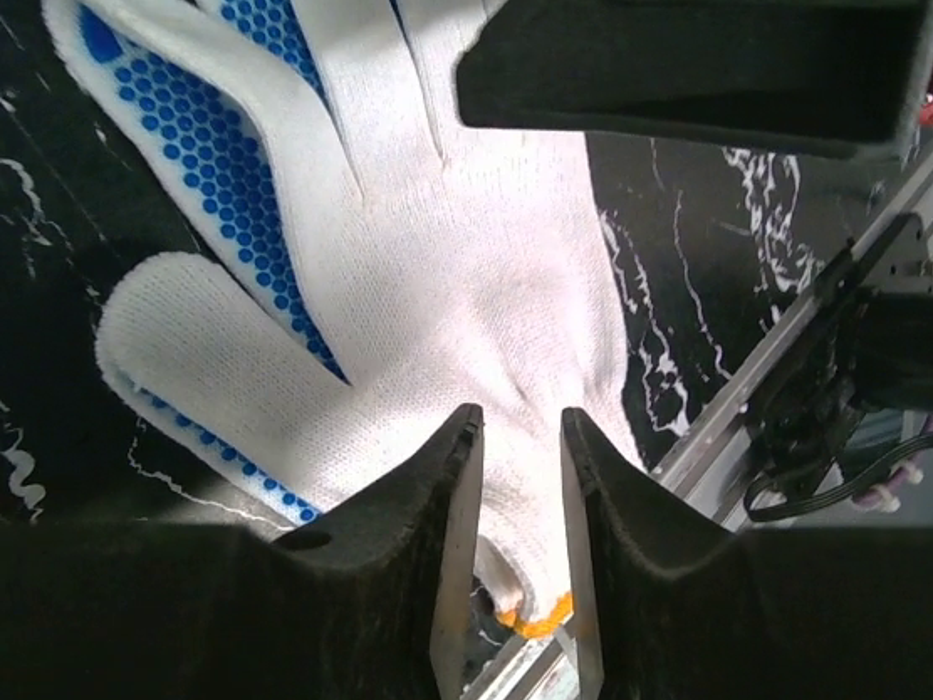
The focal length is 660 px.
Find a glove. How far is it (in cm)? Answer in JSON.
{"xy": [415, 257], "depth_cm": 18.5}
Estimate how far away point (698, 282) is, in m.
0.282
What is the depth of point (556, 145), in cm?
20.8
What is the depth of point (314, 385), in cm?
16.9
